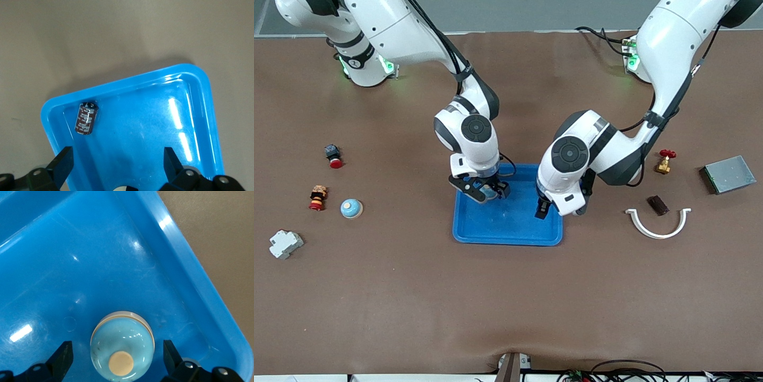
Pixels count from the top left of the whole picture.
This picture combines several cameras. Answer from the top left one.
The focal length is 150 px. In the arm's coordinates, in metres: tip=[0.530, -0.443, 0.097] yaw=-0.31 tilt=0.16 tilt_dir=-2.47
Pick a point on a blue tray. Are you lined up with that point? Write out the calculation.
Blue tray: at (198, 119)
Going straight down, the gripper lands at: (127, 120)
Offset right in the picture: about 0.112 m
Offset up in the picture: about 0.008 m
Picture right, in the arm's axes = (cos(yaw), sin(yaw)) = (cos(-0.31), sin(-0.31)) = (0.952, -0.305)
Picture up, in the arm's axes = (-sin(yaw), cos(yaw)) = (0.305, 0.952)
Move = offset right * picture right + offset up * picture up = 0.112 * (0.952, -0.305) + 0.008 * (0.305, 0.952) = (0.109, -0.027) m
New position = tip + move = (0.530, -0.443) + (0.109, -0.027) = (0.639, -0.470) m
Distance to move = sqrt(0.109^2 + (-0.027)^2) = 0.112 m
Lined up (within 0.02 m)? 0.112 >= 0.02, so no
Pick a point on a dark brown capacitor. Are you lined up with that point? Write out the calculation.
Dark brown capacitor: at (86, 118)
Going straight down, the gripper lands at: (127, 120)
Offset right in the picture: about -0.061 m
Offset up in the picture: about 0.014 m
Picture right, in the arm's axes = (cos(yaw), sin(yaw)) = (cos(-0.31), sin(-0.31)) = (0.952, -0.305)
Picture up, in the arm's axes = (-sin(yaw), cos(yaw)) = (0.305, 0.952)
Move = offset right * picture right + offset up * picture up = -0.061 * (0.952, -0.305) + 0.014 * (0.305, 0.952) = (-0.054, 0.032) m
New position = tip + move = (0.530, -0.443) + (-0.054, 0.032) = (0.476, -0.411) m
Distance to move = sqrt((-0.054)^2 + 0.032^2) = 0.063 m
Lined up (within 0.02 m)? 0.063 >= 0.02, so no
